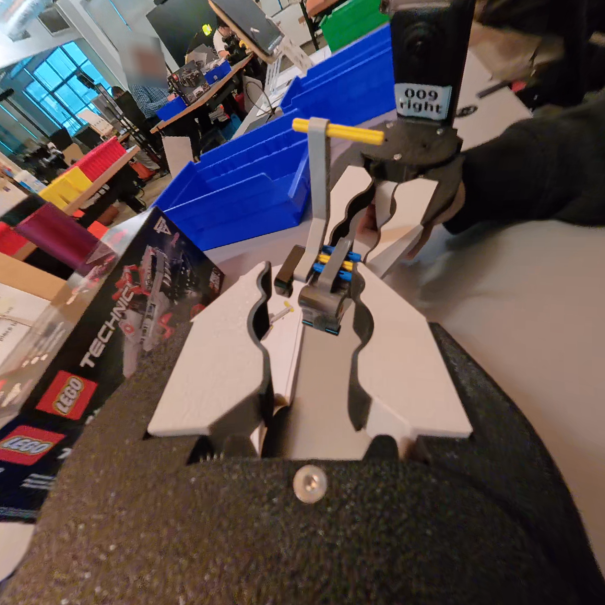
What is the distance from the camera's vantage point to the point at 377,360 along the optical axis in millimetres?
80

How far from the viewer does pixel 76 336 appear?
238 millimetres

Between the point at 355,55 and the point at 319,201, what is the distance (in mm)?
748

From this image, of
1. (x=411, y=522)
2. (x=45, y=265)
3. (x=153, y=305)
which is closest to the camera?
(x=411, y=522)

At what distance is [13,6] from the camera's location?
4571 mm

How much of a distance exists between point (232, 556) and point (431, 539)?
0.102 feet

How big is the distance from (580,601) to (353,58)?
88.5 centimetres

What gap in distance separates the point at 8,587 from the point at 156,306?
0.990 ft

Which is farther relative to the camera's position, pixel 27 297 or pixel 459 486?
pixel 27 297

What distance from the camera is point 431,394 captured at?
2.75 inches

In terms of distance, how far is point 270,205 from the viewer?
0.415m

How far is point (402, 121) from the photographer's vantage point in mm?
220

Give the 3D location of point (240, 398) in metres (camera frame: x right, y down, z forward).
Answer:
(-0.015, 0.024, 0.070)

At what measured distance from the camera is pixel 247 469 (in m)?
0.053

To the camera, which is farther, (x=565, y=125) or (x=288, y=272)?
(x=565, y=125)

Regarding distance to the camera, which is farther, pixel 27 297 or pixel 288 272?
pixel 27 297

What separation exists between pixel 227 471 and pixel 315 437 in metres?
0.201

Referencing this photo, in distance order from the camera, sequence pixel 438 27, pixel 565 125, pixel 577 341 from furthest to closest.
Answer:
1. pixel 565 125
2. pixel 577 341
3. pixel 438 27

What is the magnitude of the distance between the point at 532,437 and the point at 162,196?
0.627 m

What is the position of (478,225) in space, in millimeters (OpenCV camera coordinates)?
(188, -83, 285)

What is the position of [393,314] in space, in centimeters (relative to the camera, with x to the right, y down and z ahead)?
(3.2, 0.4, 9.7)

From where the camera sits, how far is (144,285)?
0.311m

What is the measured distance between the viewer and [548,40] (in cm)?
69.3
